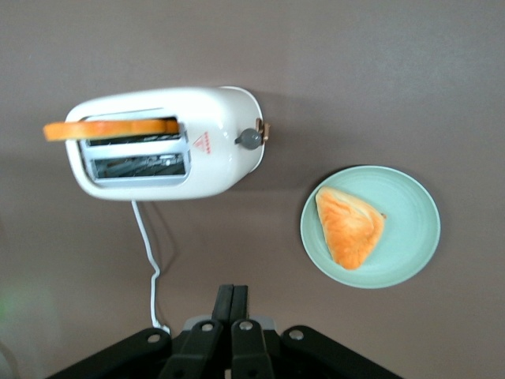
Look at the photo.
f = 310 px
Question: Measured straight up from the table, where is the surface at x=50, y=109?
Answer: 0.0 centimeters.

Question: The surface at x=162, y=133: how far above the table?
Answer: 14.8 centimeters.

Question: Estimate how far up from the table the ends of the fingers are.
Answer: 34.4 centimeters.

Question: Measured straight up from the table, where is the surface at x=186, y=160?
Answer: 15.6 centimeters.

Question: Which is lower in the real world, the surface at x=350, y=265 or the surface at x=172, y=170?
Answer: The surface at x=350, y=265.

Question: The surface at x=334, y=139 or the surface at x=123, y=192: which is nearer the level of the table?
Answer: The surface at x=334, y=139.

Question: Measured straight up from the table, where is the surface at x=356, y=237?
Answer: 4.6 centimeters.

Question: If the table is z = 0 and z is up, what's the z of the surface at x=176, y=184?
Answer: 15.6 centimeters.

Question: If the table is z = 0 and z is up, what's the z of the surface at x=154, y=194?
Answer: 15.8 centimeters.

